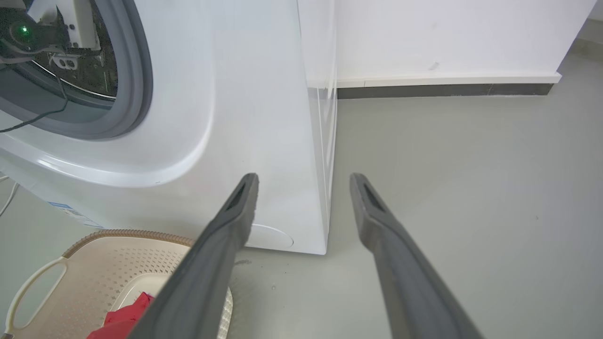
(1) In this image, which is closer: the dark skirting board at (447,89) or the washing machine at (245,103)?
Solution: The washing machine
(2) Estimate the camera's range to point (213,79). Give it in m.
Solution: About 0.194 metres
(3) Roughly how far is the washing machine at (245,103) from point (49,70) in the actual scene, in m?
Solution: About 0.392 metres
(4) Give me the depth of point (206,258). Give it in m.
Solution: About 0.070 metres
(5) For the log: distance between the dark skirting board at (447,89) and point (387,165), in m?
Solution: About 0.388 metres
(6) Looking at this photo, what's the depth of point (84,213), in m?
Solution: About 0.504 metres
(7) Work out whether point (49,70) or point (387,165) is the more distant one.
Solution: Point (387,165)
